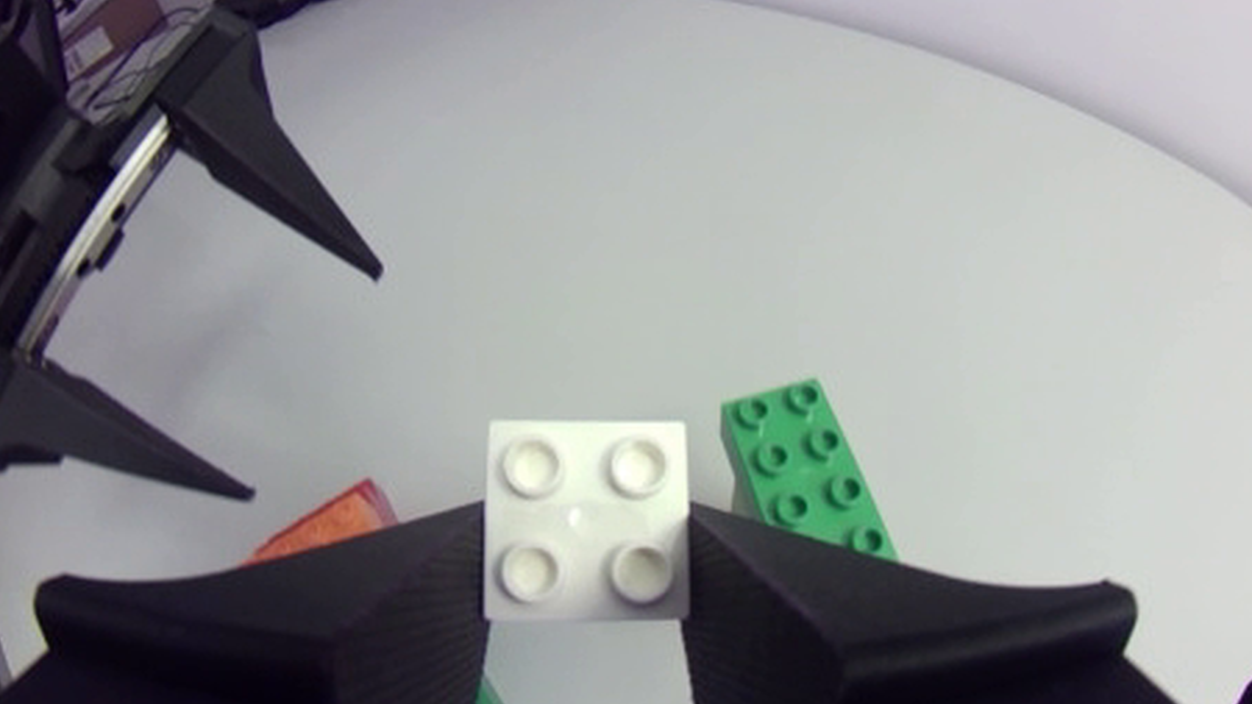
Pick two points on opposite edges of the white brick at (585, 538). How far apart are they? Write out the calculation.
Physical span ≈ 3.1 cm
Opposite edges: (585, 421), (585, 619)
Span in pixels = 619 - 421 = 198 px
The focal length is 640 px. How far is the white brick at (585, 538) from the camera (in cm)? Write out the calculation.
Distance from the camera = focal length * physical span / span in pixels = 640 * 3.1 / 198 = 10.0 cm
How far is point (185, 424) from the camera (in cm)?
34.4
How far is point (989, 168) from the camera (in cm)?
38.4
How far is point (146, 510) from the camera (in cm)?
30.7
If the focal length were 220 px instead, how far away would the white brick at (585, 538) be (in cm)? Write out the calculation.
Distance from the camera = focal length * physical span / span in pixels = 220 * 3.1 / 198 = 3.4 cm
